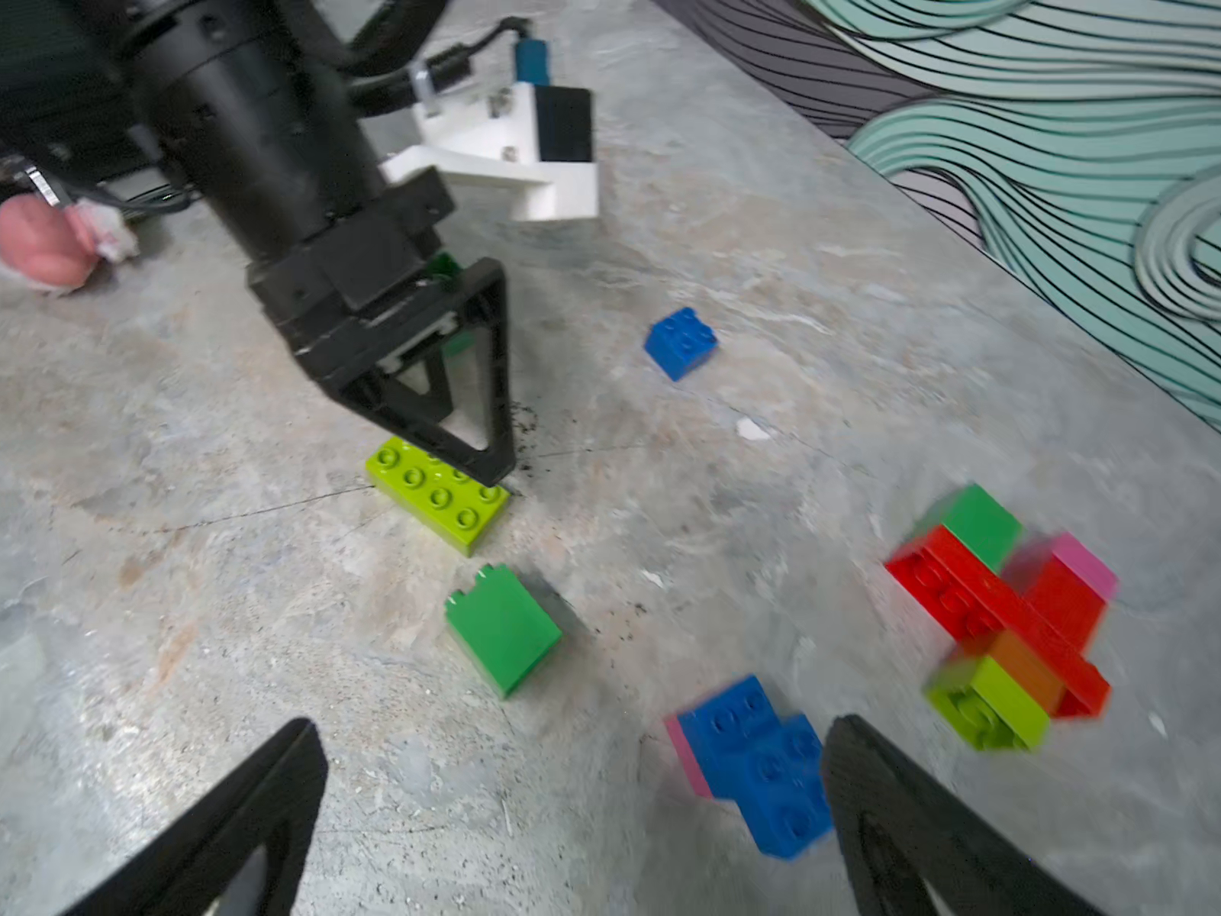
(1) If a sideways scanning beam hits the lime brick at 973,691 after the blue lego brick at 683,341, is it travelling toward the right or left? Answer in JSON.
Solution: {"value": "right"}
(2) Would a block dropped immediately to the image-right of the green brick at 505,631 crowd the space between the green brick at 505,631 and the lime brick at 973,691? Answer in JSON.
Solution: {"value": "yes"}
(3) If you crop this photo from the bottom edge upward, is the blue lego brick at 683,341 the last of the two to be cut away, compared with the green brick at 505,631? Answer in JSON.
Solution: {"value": "yes"}
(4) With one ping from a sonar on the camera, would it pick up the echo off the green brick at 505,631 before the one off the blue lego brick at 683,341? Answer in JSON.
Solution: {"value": "yes"}
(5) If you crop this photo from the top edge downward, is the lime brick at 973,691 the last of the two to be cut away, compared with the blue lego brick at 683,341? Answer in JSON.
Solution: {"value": "yes"}
